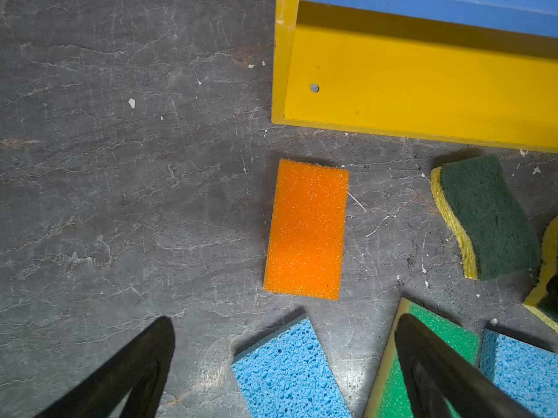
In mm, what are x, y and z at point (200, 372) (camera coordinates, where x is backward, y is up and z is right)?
(-216, -136, -70)

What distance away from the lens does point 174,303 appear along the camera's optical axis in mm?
222

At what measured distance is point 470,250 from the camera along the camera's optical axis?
0.23 m

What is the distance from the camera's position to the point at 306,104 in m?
0.24

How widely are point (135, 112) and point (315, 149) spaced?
19.1 centimetres

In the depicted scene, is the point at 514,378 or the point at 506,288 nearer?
the point at 514,378

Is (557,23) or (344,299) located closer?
(557,23)

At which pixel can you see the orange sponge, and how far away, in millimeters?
[306, 230], 215 millimeters

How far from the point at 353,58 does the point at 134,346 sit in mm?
292

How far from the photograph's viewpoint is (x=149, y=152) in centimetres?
24.0

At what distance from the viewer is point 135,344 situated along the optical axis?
0.08 meters

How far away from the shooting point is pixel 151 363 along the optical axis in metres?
0.09

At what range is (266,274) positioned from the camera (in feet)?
0.69

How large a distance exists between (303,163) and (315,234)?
7.3 cm

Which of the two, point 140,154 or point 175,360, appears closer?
point 175,360

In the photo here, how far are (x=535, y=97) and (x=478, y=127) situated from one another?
85 mm

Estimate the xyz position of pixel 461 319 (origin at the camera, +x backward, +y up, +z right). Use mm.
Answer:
(-231, -102, 181)

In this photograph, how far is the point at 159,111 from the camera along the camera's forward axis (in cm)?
24.6
